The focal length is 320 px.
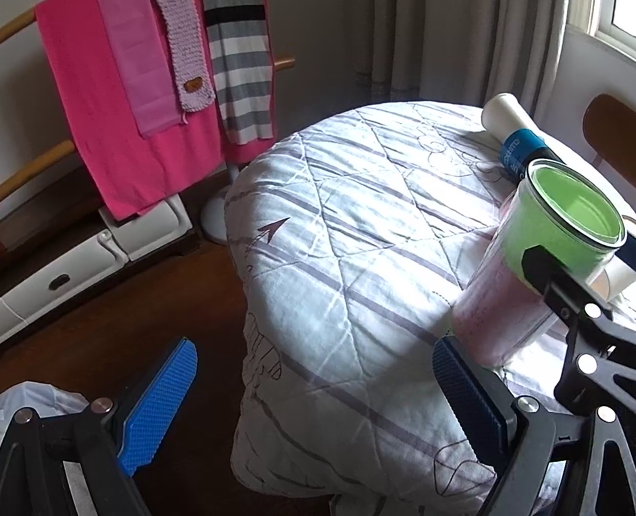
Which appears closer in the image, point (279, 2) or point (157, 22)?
point (157, 22)

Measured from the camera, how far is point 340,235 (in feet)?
0.914

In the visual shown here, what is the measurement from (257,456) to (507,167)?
430mm

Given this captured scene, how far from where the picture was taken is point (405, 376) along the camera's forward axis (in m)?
0.194

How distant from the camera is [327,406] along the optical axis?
0.190 m

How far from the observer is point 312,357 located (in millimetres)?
209

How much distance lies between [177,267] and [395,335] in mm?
1137

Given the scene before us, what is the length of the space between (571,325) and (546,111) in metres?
0.982

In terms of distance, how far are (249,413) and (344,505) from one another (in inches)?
6.09

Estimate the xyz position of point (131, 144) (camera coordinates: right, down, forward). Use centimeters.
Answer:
(-56.2, -34.1, 78.9)

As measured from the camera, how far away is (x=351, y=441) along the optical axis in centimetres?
17.6

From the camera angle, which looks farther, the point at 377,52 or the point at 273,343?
the point at 377,52

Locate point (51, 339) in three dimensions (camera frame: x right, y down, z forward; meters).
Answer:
(-1.105, 0.351, 0.931)

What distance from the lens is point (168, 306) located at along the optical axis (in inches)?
41.59

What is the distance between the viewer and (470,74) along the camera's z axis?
2.626 feet

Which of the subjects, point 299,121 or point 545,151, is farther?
point 299,121

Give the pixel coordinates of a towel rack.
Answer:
[45,157]

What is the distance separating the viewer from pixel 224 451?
0.741 metres
